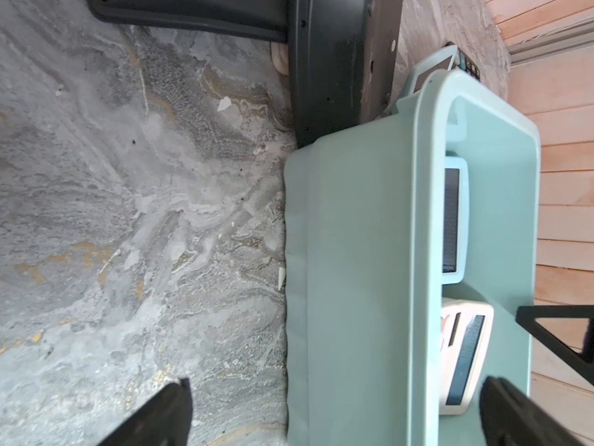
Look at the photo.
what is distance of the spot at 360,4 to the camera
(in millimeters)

That's 195 mm.

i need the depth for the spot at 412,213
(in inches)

The depth is 5.4 in.

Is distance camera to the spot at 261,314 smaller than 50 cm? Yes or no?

Yes

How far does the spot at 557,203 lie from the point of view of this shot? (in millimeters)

That's 560 mm.

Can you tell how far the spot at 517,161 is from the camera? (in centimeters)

26.2 cm or so.

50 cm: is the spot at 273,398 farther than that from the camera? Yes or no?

No

